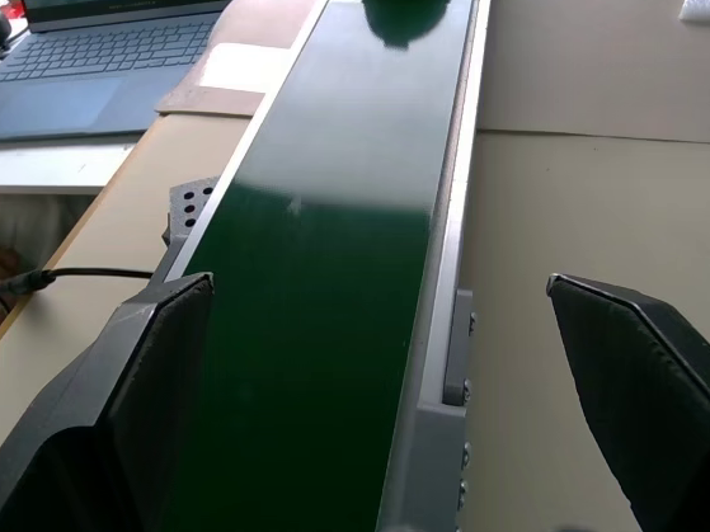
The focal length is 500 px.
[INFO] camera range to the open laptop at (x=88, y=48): 0.537 metres.
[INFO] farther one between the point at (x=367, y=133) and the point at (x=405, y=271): The point at (x=367, y=133).
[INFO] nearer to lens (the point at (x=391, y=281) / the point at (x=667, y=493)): The point at (x=667, y=493).
